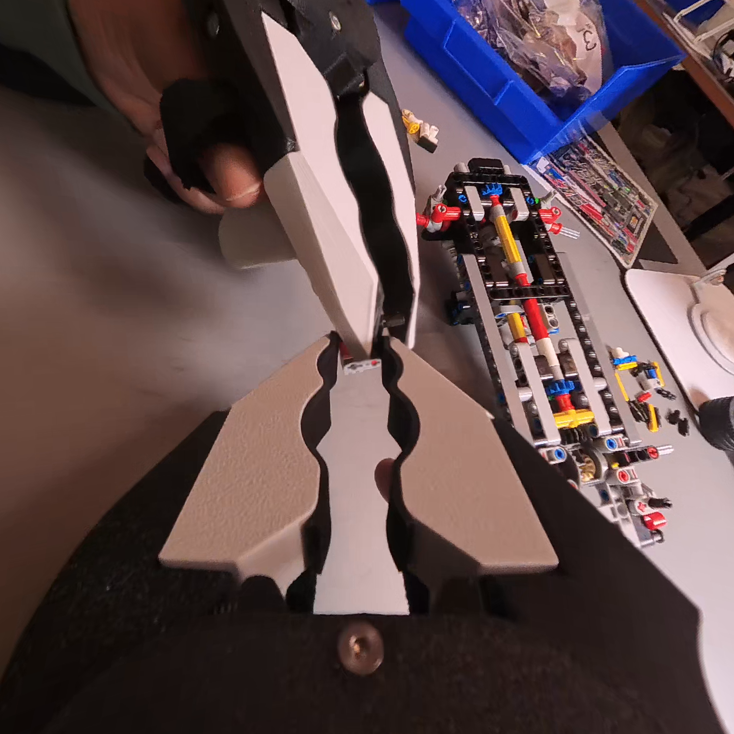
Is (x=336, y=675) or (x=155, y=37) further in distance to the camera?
(x=155, y=37)

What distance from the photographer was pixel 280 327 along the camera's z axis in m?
0.202

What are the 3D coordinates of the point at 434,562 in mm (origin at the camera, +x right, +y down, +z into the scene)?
(12, 35, 69)

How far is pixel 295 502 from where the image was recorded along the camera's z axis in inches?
2.83

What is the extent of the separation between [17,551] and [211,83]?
0.160 metres

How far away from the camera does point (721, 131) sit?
1.364 m

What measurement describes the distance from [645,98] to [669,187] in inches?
16.41

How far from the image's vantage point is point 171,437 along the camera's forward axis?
158 mm

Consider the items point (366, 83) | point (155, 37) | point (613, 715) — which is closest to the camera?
point (613, 715)

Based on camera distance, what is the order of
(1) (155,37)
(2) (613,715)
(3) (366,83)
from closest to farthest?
(2) (613,715), (1) (155,37), (3) (366,83)

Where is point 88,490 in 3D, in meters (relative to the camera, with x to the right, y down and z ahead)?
(-0.101, 0.045, 0.139)

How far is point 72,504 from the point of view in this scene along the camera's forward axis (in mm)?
135

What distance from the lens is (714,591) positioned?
0.250 metres

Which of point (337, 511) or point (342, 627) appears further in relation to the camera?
point (337, 511)

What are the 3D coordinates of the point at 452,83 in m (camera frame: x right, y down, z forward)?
(0.086, -0.284, 0.400)

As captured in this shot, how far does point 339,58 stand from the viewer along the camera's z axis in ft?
0.478

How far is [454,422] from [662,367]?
34.8 cm

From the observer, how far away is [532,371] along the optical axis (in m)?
0.201

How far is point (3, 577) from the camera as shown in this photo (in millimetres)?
120

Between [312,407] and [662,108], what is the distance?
7.060 ft

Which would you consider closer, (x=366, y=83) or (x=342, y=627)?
(x=342, y=627)

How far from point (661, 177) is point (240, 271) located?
2.161 metres

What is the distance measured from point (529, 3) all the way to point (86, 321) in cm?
49.9
